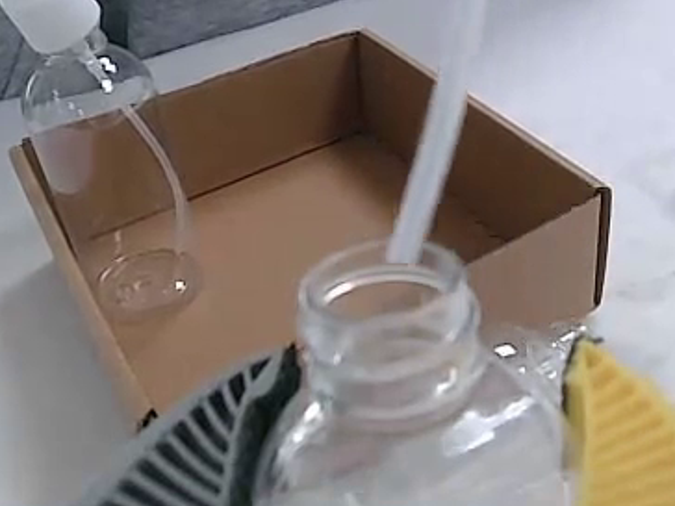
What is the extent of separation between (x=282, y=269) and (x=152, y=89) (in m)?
0.094

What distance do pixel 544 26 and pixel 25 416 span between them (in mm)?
350

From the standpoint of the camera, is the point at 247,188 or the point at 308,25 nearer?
the point at 247,188

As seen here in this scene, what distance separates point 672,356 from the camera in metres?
0.282

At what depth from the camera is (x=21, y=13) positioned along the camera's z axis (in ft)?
0.836

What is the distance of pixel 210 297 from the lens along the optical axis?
0.350 m

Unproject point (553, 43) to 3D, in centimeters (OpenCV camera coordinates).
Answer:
(12.4, -12.0, 47.0)

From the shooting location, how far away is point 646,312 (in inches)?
11.77

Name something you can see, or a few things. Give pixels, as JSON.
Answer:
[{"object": "open-necked clear plastic bottle", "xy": [407, 499]}]

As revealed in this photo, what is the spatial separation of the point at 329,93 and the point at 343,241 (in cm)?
8.8

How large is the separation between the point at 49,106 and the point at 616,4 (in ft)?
1.155

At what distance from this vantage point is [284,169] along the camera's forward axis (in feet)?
1.342

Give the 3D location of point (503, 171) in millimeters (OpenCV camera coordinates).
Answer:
(66, -32, 328)

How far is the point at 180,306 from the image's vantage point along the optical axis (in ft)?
1.134

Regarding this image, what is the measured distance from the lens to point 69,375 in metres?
0.329

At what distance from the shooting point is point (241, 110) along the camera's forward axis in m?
0.392

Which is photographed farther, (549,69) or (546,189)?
(549,69)

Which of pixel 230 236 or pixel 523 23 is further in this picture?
pixel 523 23
